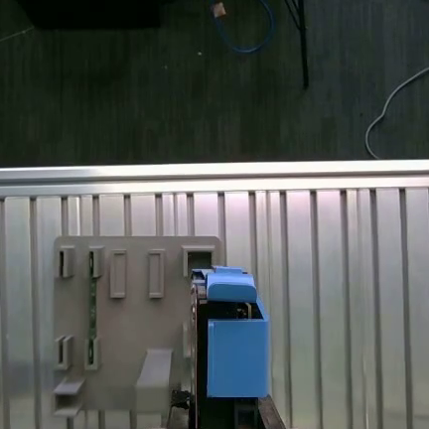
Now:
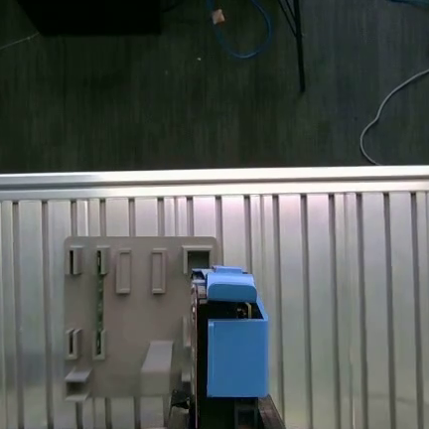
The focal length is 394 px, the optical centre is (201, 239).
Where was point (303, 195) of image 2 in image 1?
[312, 191]
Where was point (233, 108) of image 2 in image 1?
[235, 104]
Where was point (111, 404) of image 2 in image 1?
[105, 419]
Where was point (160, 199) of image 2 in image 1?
[158, 195]
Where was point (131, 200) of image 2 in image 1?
[127, 196]
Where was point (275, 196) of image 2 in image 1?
[282, 192]
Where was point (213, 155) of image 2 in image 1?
[213, 152]
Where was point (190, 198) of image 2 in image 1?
[190, 194]
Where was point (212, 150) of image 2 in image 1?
[212, 147]
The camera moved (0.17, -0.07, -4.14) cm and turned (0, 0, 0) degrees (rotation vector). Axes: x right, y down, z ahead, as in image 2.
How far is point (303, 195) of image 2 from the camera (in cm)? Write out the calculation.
In image 1: (312, 191)
Lens distortion: small
Without the rotation = (312, 191) rotated by (0, 0, 0) degrees = (312, 191)
Parallax in x = 312 - 303 = 9 px, too small to triangulate
Estimated depth ~ 54.9 cm
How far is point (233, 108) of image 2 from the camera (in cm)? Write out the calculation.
In image 1: (235, 104)
Lens distortion: small
Without the rotation = (235, 104) rotated by (0, 0, 0) degrees = (235, 104)
Parallax in y = 104 - 108 = -4 px, too small to triangulate
Estimated depth ~ 138.7 cm
